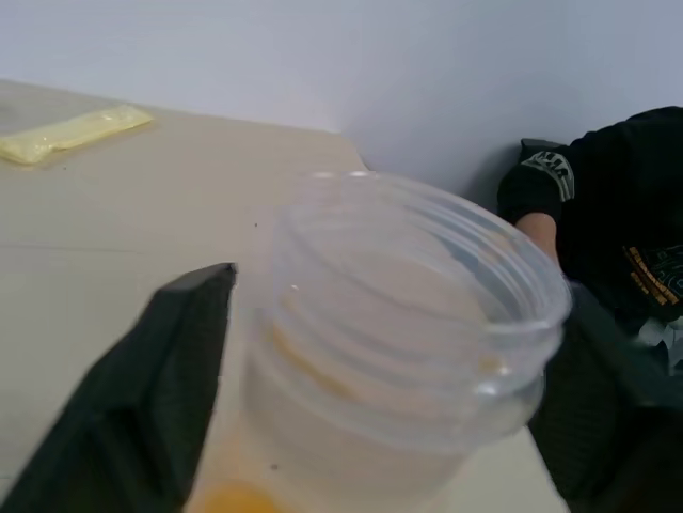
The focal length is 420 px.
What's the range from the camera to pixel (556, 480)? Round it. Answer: 7cm.
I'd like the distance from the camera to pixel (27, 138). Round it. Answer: That's 38cm.
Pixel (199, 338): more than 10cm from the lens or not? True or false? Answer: False
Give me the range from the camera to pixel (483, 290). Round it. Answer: 8cm or so.
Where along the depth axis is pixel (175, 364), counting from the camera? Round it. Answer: 6cm from the camera.
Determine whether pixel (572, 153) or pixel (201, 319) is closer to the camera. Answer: Pixel (201, 319) is closer.
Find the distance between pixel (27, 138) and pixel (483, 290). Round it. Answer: I'd say 44cm.
